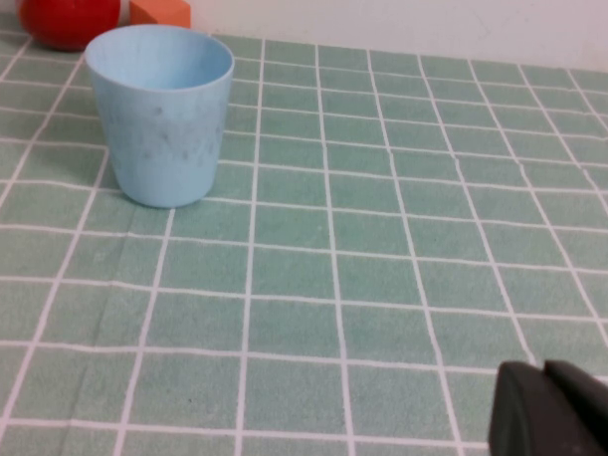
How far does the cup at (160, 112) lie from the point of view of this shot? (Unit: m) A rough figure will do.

approx. 0.31 metres

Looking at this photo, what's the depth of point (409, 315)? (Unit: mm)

approx. 335 millimetres

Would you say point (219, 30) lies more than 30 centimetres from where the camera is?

yes

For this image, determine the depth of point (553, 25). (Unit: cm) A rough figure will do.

approx. 60 centimetres

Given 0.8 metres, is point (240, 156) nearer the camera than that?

yes

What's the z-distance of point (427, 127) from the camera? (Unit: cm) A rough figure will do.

approx. 50 centimetres

